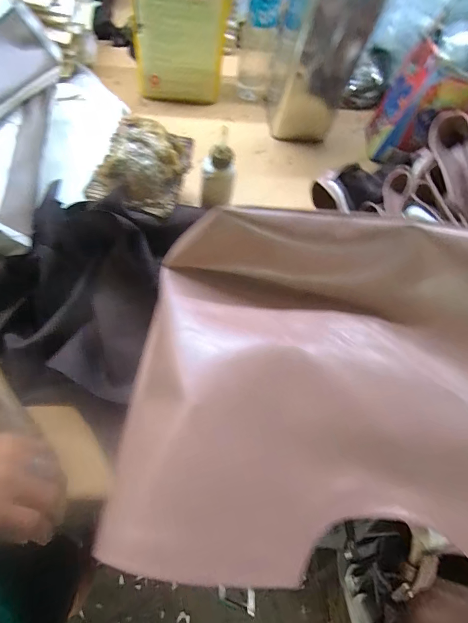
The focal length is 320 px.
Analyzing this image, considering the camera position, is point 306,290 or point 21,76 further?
point 21,76

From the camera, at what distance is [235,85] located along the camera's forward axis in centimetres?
64.4

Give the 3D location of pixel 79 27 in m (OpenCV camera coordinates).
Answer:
(-0.292, -0.535, 0.550)

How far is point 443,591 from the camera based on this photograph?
51.2 centimetres

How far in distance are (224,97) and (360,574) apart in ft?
3.151

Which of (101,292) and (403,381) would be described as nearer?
(403,381)

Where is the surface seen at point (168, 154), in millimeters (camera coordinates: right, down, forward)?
(-86, -204, 395)

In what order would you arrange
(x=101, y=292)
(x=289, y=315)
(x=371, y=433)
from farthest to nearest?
(x=101, y=292) → (x=289, y=315) → (x=371, y=433)

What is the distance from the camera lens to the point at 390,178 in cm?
51.6

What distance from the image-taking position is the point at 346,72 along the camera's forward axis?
22.01 inches

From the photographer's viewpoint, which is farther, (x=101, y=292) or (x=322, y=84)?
(x=322, y=84)

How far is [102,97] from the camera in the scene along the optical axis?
0.559 m

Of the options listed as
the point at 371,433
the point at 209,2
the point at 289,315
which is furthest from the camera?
the point at 209,2

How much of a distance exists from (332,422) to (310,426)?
0.055ft

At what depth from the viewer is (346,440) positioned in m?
0.227

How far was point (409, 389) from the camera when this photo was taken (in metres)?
0.251

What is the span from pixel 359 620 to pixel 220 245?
2.465ft

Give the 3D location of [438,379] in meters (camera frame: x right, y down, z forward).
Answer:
(0.154, 0.051, 0.259)

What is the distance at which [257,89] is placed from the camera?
2.133 ft

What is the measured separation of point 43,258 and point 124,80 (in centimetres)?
49.1

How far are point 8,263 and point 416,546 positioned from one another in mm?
489

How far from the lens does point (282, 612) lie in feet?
3.038

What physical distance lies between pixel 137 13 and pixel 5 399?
0.605 m
